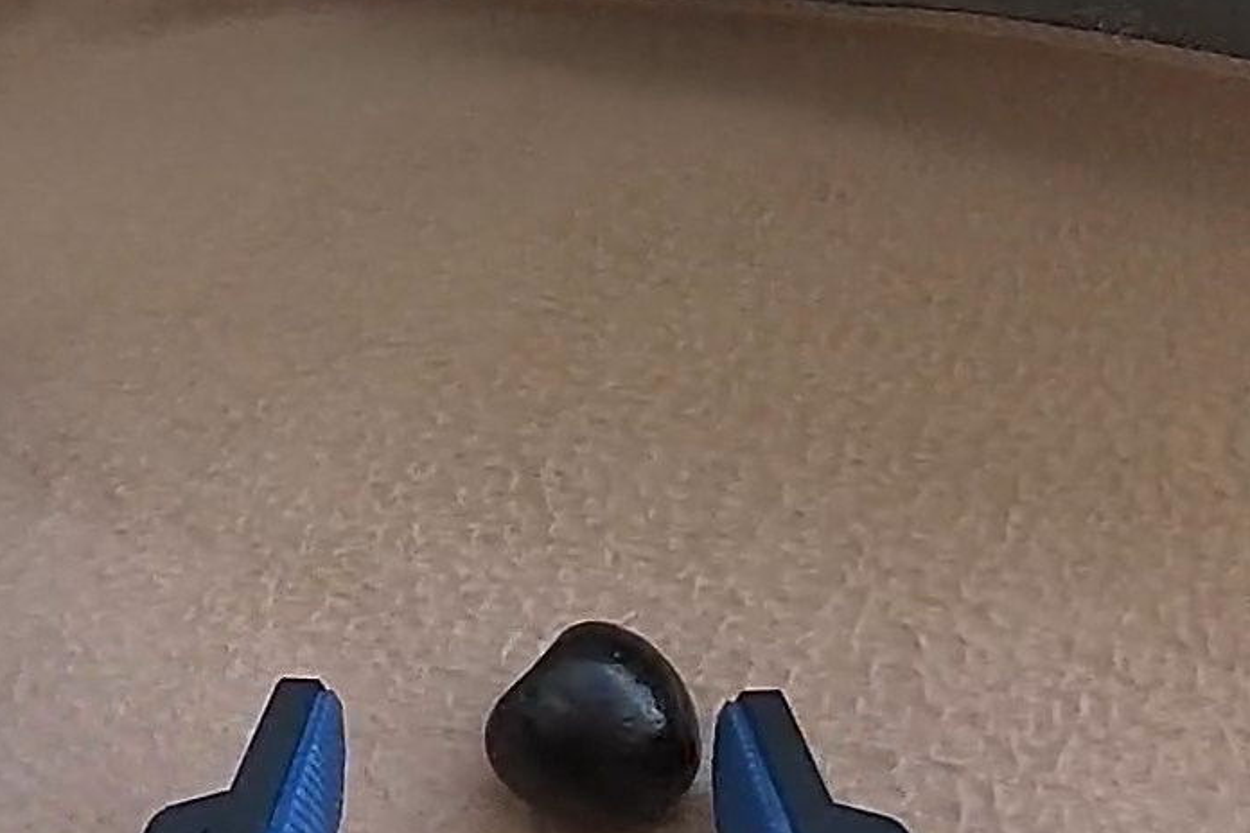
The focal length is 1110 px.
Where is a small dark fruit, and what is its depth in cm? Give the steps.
Position in the image: (595, 726)
Opposite edges: (525, 671), (682, 800)
Apparent size = sqrt((682 - 525)**2 + (800 - 671)**2) = 203 px
Actual size ~ 2.4 cm
Depth = focal length * actual size / apparent size = 1110 * 2.4 / 203 = 13.1 cm
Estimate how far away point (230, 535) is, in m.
0.169
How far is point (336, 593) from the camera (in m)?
0.159
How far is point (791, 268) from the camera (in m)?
0.177
